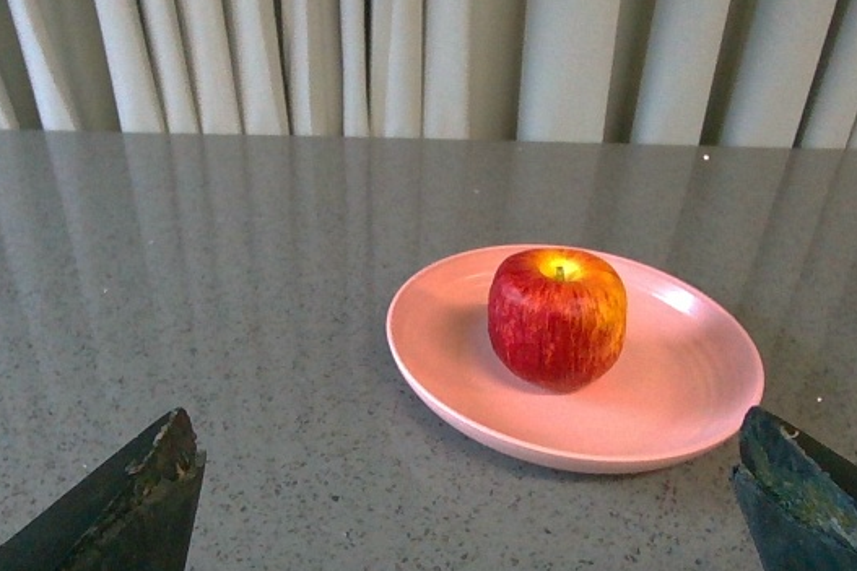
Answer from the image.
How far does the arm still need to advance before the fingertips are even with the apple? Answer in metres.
0.182 m along the approach axis.

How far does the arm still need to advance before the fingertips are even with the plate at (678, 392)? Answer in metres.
0.186 m along the approach axis.

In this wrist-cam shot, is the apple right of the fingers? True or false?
true

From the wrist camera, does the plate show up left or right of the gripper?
I'm going with right.

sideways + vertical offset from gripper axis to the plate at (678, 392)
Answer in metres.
Move the gripper 0.138 m right and 0.150 m down.

